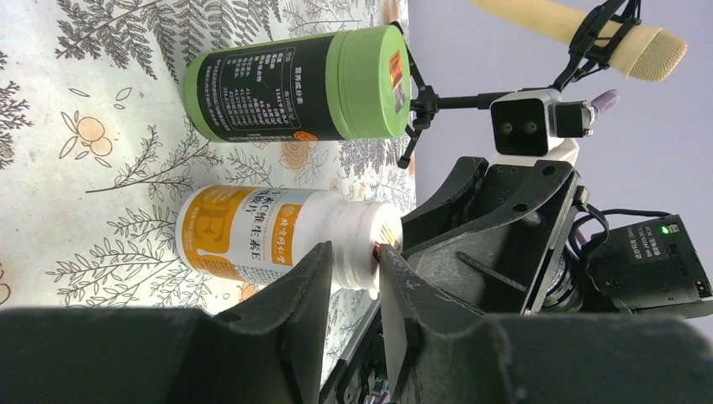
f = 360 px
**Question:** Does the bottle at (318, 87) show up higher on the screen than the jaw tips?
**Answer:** Yes.

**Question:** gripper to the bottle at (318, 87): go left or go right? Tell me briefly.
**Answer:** From what I can see, left.

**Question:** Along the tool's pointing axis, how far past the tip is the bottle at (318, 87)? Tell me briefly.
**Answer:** About 0.055 metres along the axis.

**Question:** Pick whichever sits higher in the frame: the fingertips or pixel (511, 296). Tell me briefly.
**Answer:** In the frame, the fingertips appear higher than pixel (511, 296).

